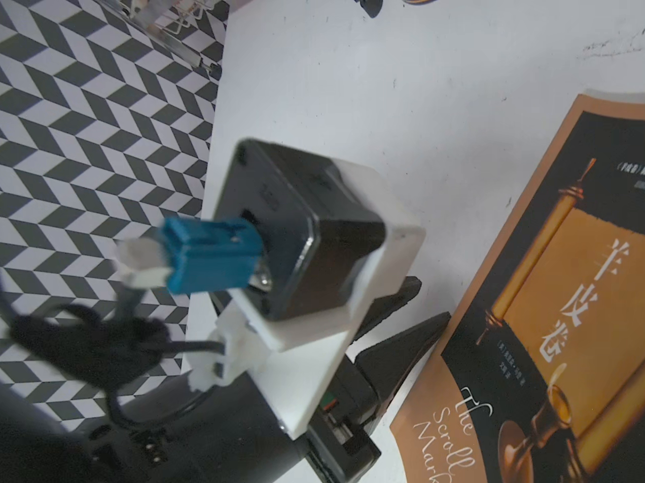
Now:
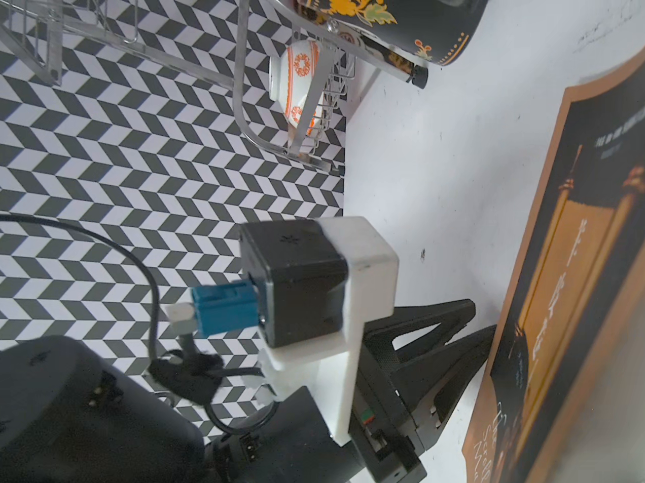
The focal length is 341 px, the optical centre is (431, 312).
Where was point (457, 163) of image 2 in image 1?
[415, 123]
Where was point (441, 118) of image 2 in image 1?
[397, 63]
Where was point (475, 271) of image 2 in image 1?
[427, 247]
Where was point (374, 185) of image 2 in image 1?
[276, 110]
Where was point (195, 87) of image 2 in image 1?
out of view
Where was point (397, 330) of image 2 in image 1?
hidden
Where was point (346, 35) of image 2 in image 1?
out of view
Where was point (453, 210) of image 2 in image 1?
[402, 173]
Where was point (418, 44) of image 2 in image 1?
out of view
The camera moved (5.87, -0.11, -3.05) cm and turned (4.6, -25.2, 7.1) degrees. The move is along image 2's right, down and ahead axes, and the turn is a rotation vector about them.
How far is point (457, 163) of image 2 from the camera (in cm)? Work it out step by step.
In image 1: (415, 123)
Lens distortion: small, but non-square pixels can throw off triangulation
Depth: about 26.2 cm
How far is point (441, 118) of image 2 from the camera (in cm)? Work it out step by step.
In image 1: (397, 63)
Lens distortion: small, but non-square pixels can throw off triangulation
Depth: about 28.4 cm
